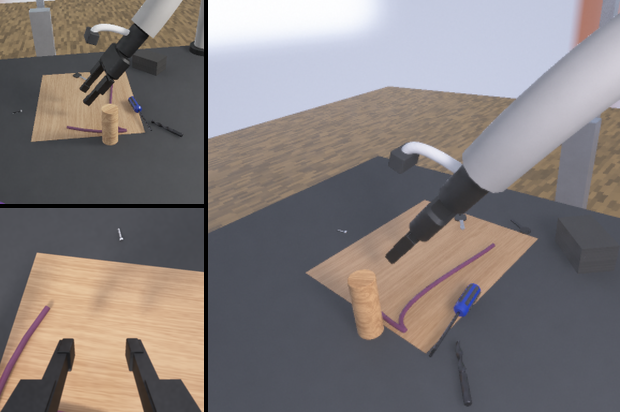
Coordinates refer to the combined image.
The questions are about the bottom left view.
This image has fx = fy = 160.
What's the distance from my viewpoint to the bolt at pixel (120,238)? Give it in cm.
22 cm.
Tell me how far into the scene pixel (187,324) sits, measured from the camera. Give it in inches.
7 in.
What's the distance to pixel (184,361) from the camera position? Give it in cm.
17 cm.
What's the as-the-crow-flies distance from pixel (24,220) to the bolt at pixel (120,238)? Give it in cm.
15 cm.
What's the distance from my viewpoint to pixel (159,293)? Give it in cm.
20 cm.
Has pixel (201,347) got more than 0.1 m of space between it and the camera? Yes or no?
Yes.
